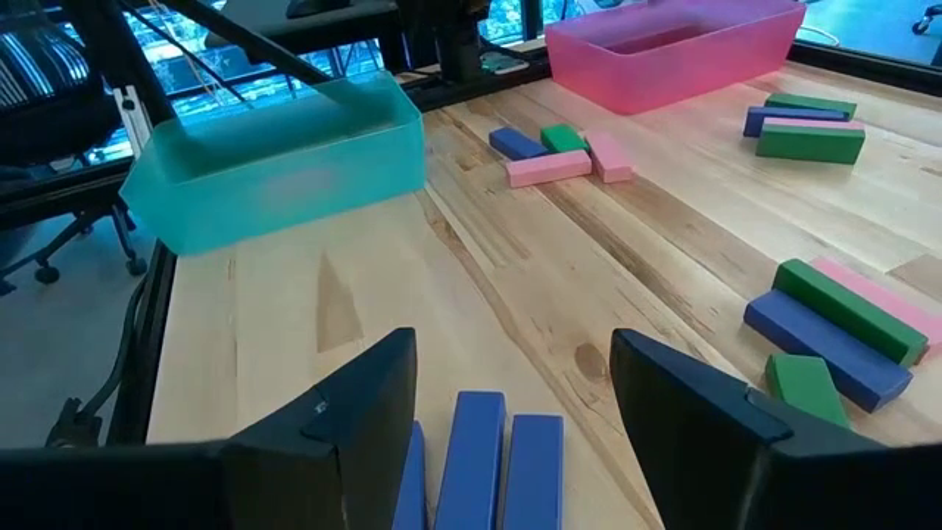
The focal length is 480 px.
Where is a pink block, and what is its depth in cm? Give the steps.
Pixel: (557, 167)
Edge pixels: (508, 175), (590, 161)
Size in pixels = sqrt((590 - 508)**2 + (175 - 161)**2) = 83 px
Real size ~ 7.6 cm
Distance = focal length * real size / size in pixels = 480 * 7.6 / 83 = 44.0 cm
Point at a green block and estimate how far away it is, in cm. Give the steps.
Pixel: (826, 296)
Edge pixels: (839, 328), (858, 296)
Size in pixels = sqrt((858 - 839)**2 + (328 - 296)**2) = 37 px
Real size ~ 2.0 cm
Distance = focal length * real size / size in pixels = 480 * 2.0 / 37 = 25.9 cm
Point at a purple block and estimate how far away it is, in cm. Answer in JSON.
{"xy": [872, 380], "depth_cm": 22.6}
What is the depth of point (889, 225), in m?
0.33
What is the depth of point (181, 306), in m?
0.36
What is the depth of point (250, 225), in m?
0.42
